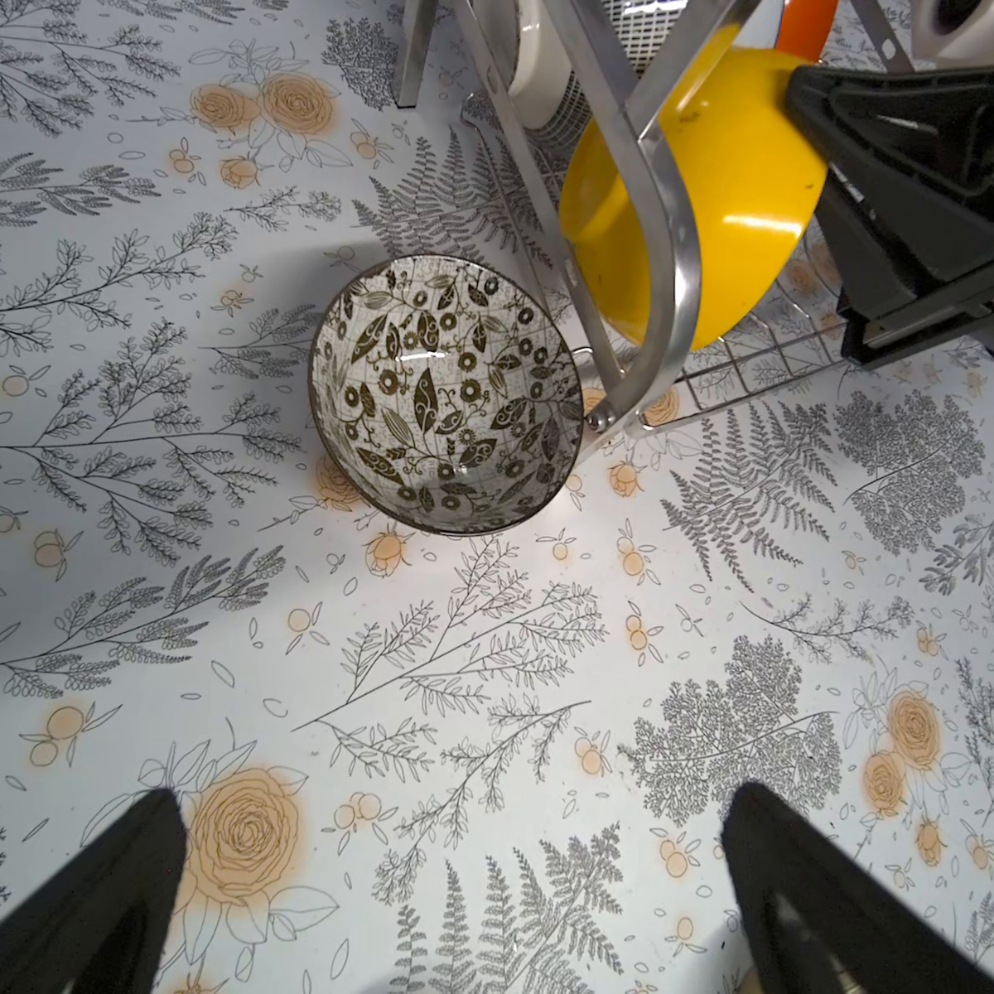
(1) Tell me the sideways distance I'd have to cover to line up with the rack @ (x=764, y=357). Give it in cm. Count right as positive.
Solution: 21.0
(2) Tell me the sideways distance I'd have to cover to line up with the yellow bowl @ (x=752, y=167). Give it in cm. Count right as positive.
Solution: 9.9
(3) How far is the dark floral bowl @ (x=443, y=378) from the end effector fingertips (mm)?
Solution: 212
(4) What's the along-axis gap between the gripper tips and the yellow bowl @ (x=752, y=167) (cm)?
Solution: 14.5
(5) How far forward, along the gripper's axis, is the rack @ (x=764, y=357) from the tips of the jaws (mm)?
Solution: 308
